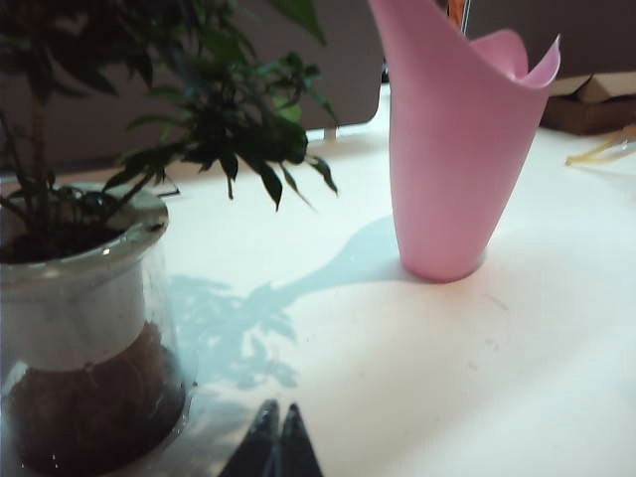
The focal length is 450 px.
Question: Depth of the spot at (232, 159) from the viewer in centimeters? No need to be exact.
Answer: 22

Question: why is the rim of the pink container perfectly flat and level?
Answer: it isn't, the rim is curvy and slanted

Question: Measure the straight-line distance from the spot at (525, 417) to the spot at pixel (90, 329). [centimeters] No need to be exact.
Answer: 27

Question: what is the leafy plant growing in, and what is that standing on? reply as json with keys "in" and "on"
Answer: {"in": "a pot with a clear outer wall", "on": "a white table"}

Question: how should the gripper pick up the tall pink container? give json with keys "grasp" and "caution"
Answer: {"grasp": "close around the narrower lower part of the body from the side", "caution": "keep it upright and grip gently, since it's tall and could tip"}

